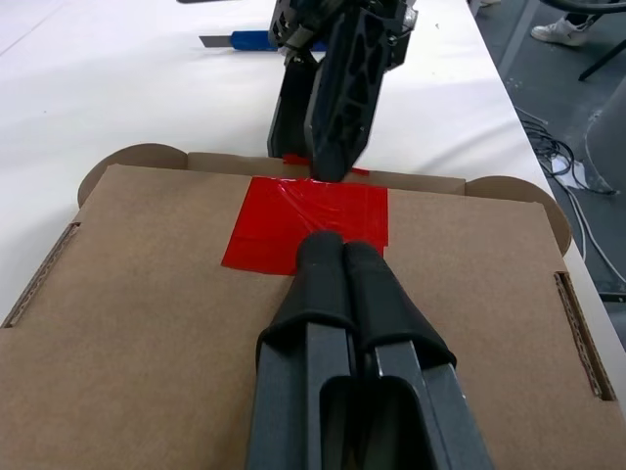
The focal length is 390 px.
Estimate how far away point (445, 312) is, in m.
0.10
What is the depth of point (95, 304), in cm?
10.1
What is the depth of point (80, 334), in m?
0.10
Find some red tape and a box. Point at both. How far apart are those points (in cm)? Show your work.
Red tape: at (281, 211), depth ~ 12.4 cm
Box: at (129, 335), depth ~ 9.4 cm
Gap in the image plane ~ 4.8 cm
Depth gap = 12.4 - 9.4 = 3.0 cm
Distance = sqrt(gap in the image plane**2 + depth gap**2) = sqrt(4.8**2 + 3.0**2) = 5.7 cm
